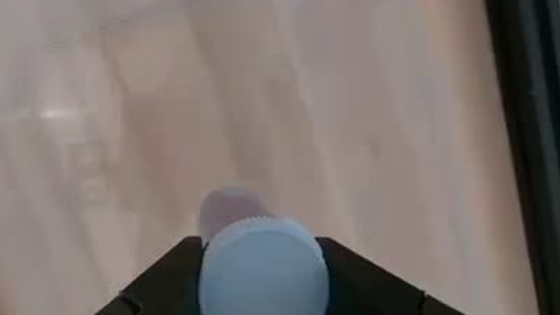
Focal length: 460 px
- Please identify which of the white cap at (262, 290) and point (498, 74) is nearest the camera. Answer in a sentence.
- Of the white cap at (262, 290) and point (498, 74), the one in front from the camera's view is the white cap at (262, 290).
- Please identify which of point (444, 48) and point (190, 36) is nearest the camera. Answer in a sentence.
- Of point (444, 48) and point (190, 36), the one in front from the camera's view is point (190, 36).
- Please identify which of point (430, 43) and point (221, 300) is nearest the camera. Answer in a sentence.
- Of point (430, 43) and point (221, 300), the one in front from the camera's view is point (221, 300).
